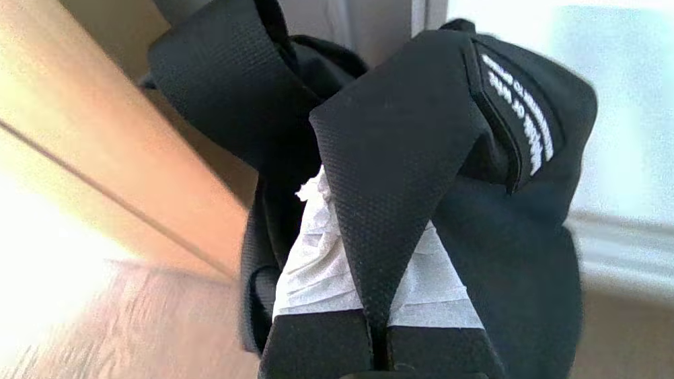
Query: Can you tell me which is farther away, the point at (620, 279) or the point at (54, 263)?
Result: point at (54, 263)
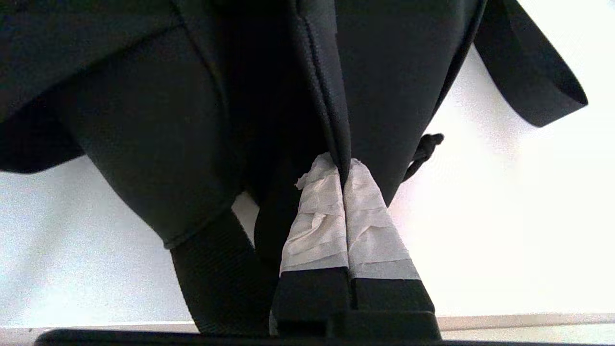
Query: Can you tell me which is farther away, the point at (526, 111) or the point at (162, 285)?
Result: point at (526, 111)
